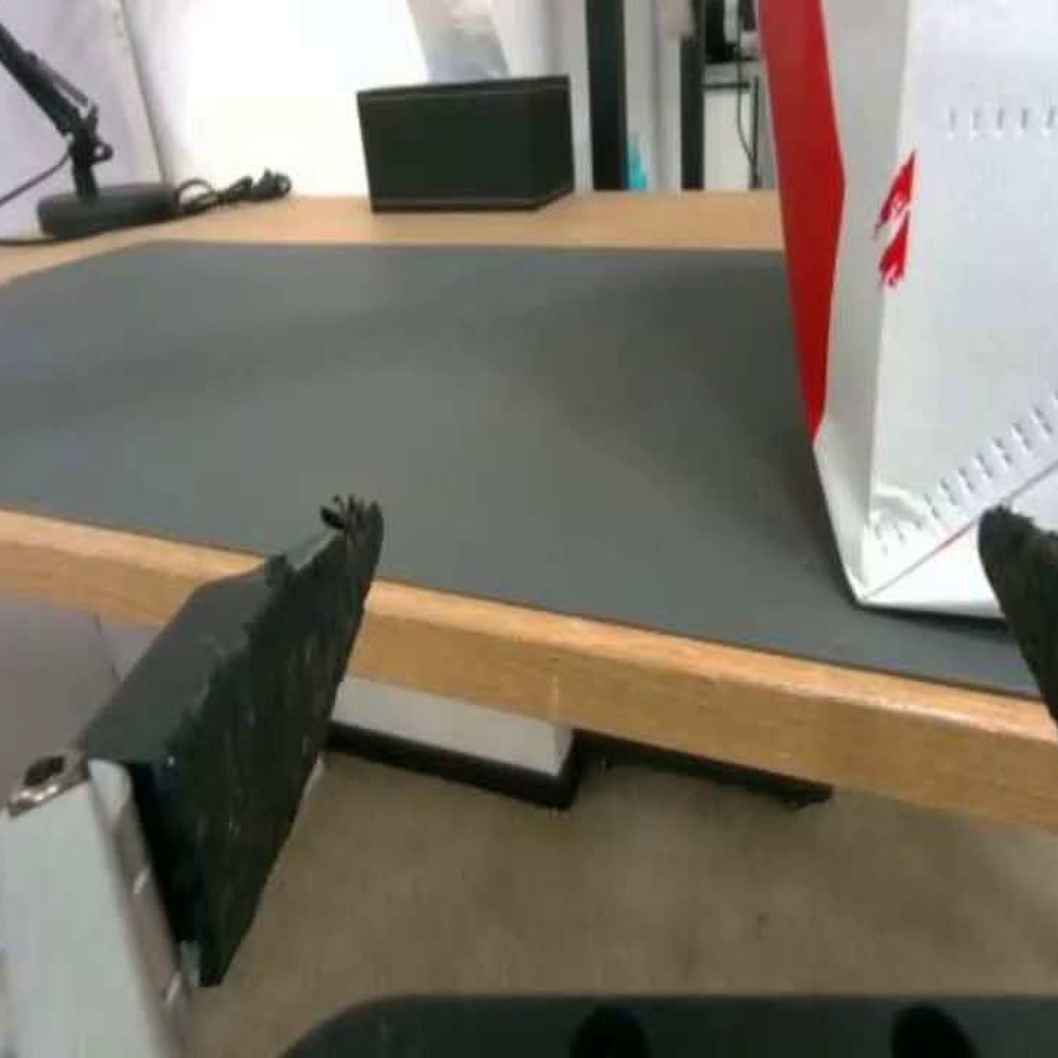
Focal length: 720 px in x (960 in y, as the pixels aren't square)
length estimate for the black tissue box: 223 millimeters
